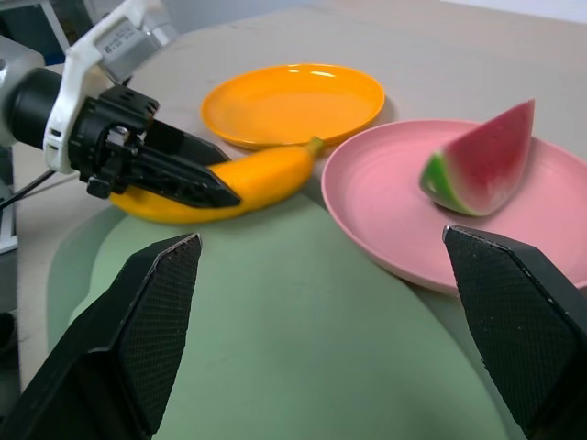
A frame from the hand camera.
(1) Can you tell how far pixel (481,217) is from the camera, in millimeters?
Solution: 247 mm
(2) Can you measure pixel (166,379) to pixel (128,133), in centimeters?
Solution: 18.4 cm
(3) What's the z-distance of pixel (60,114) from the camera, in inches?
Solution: 8.2 in
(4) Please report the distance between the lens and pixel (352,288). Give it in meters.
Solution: 0.215 m
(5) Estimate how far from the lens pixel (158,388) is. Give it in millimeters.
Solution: 72 mm
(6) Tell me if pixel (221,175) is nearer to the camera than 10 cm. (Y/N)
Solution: N
